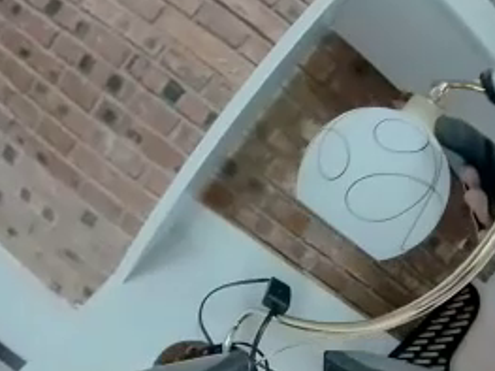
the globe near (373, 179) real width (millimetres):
114
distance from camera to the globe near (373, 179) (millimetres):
197
